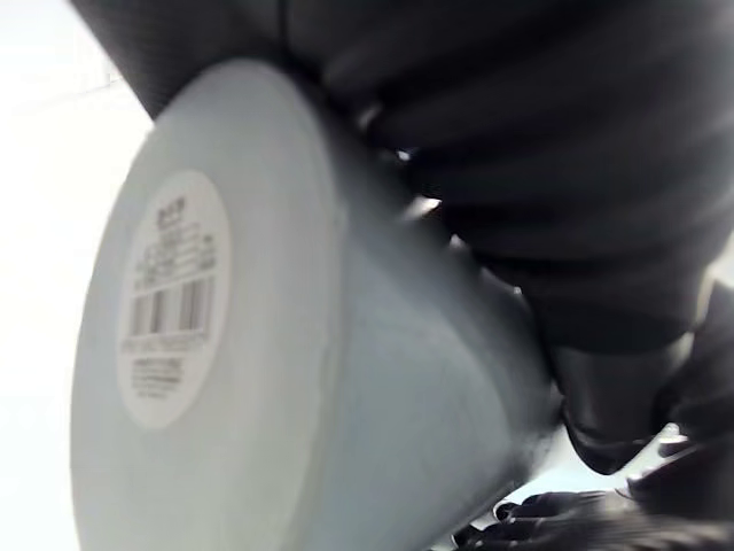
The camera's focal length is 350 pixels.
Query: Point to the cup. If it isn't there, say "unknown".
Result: [288, 380]
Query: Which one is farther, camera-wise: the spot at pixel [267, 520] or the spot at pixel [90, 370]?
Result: The spot at pixel [90, 370]
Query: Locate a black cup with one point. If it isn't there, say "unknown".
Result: unknown
